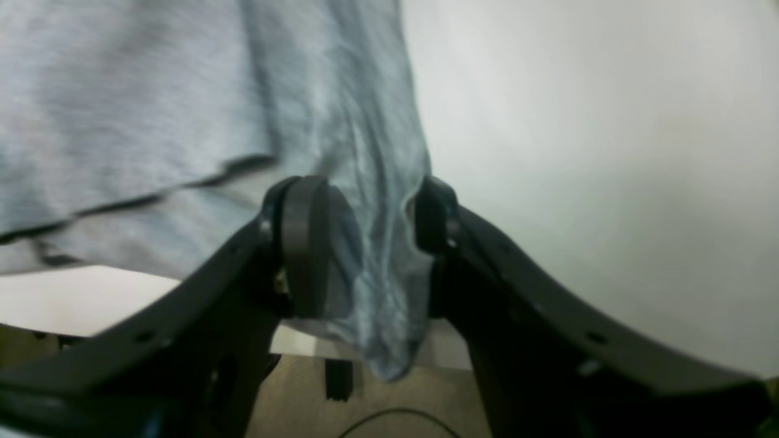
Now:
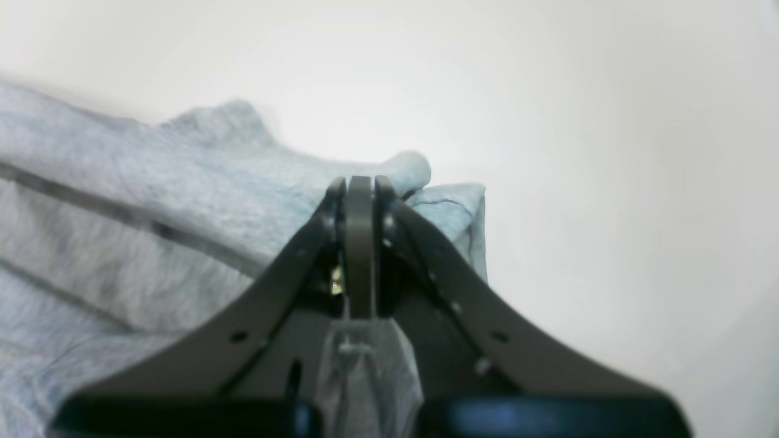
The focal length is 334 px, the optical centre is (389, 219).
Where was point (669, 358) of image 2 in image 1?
out of view
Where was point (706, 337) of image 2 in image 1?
out of view
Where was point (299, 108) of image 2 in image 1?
out of view
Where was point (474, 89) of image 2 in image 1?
out of view
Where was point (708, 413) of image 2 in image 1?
out of view
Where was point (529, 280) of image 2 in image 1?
out of view
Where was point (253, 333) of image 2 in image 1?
on the gripper
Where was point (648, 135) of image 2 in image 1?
out of view
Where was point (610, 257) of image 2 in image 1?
out of view
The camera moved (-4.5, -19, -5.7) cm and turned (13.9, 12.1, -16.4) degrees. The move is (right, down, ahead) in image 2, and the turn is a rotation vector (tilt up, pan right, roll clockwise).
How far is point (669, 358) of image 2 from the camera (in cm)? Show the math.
In image 1: out of view, so can't triangulate
Depth by eye ~ 21.4 cm
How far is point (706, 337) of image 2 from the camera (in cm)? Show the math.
In image 1: out of view, so can't triangulate
Depth by eye ~ 21.8 cm
